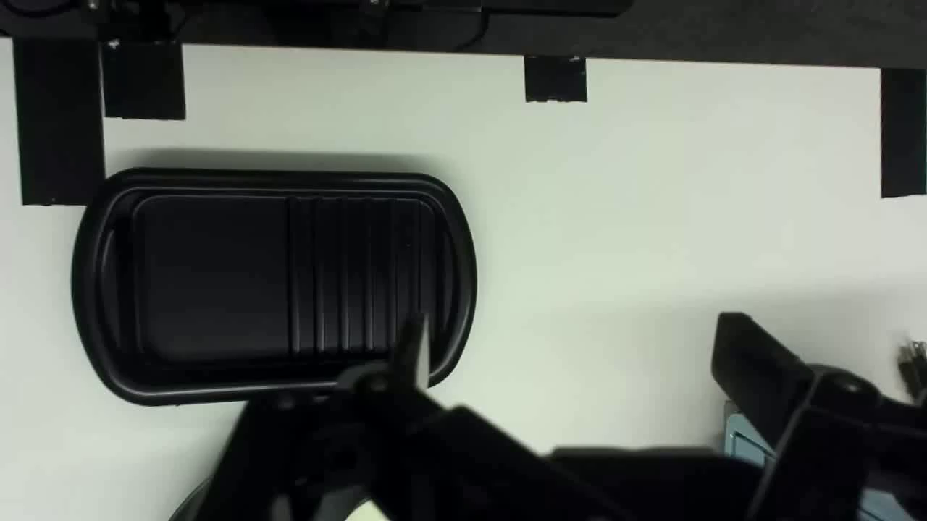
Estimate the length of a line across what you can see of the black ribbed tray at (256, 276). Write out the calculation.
True size ~ 26.2 cm
Edges: (72, 286), (475, 286)
Size in pixels = 475 - 72 = 403 px
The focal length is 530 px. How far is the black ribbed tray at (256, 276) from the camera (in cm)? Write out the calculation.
Depth = focal length * true size / size in pixels = 530 * 26.2 / 403 = 34.5 cm
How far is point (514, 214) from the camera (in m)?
0.41
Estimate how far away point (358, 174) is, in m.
0.38
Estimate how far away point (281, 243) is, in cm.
37.9
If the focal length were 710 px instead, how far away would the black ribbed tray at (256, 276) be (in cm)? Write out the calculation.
Depth = focal length * true size / size in pixels = 710 * 26.2 / 403 = 46.2 cm
